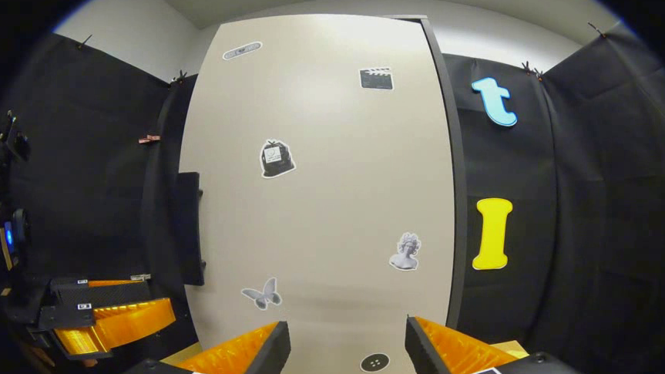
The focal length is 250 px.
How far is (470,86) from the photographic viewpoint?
958 millimetres

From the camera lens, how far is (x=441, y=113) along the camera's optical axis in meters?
0.333

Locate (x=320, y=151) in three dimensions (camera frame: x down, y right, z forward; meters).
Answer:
(-0.059, -0.018, 0.355)

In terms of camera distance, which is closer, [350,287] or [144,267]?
[350,287]

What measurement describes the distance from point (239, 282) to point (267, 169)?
8.23 inches

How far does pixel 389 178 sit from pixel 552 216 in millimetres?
1092

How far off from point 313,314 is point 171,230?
942mm

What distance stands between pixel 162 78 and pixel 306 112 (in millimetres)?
1406

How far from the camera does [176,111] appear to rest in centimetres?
107.7

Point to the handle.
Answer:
(188, 228)

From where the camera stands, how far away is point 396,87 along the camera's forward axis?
13.84 inches

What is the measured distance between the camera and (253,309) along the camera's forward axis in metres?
0.340

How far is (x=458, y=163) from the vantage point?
0.319m

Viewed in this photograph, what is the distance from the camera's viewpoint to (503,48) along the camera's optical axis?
1.038 m

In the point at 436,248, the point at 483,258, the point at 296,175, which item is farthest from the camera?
the point at 483,258

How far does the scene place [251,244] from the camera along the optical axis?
35.3cm

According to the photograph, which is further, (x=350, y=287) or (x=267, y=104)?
(x=267, y=104)

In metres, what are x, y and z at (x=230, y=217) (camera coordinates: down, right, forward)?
(0.052, -0.162, 0.363)

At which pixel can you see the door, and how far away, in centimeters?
(317, 213), 34.4 centimeters
